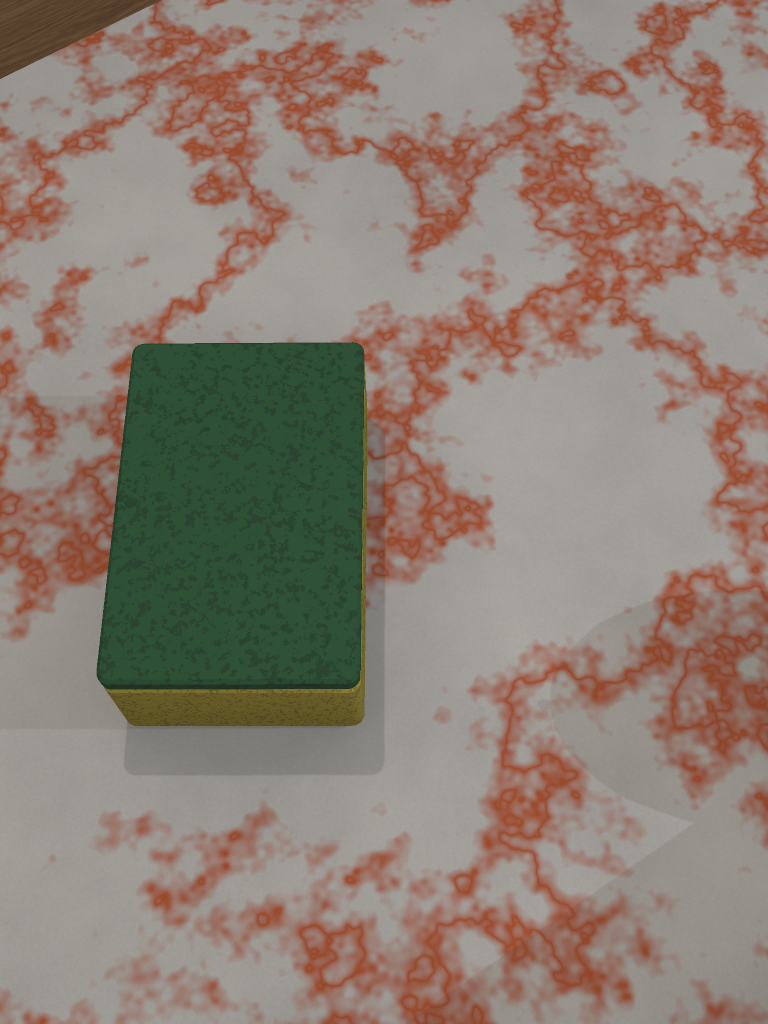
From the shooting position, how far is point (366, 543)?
36.2cm

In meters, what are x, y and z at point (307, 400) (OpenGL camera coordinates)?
(-0.021, 0.031, -0.338)

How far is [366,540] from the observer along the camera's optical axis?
36.2cm

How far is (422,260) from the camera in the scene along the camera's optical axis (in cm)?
40.8

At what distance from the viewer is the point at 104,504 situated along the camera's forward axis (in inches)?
14.53

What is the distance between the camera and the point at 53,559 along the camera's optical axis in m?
0.361

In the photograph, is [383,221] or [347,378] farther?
[383,221]

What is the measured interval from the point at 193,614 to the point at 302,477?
0.048 metres

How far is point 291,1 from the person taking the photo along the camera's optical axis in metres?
0.463

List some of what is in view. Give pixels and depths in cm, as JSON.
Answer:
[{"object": "sponge", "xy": [240, 537], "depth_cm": 32.0}]

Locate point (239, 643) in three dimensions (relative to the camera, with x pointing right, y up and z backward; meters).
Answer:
(-0.036, -0.033, -0.307)

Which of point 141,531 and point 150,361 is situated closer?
point 141,531

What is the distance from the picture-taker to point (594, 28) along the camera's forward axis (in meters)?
0.454

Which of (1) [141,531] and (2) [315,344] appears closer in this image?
(1) [141,531]

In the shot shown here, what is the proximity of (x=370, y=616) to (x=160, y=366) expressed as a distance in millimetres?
93

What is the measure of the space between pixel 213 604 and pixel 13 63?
1.148m

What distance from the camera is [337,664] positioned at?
30.4 cm

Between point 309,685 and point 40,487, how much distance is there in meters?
0.121
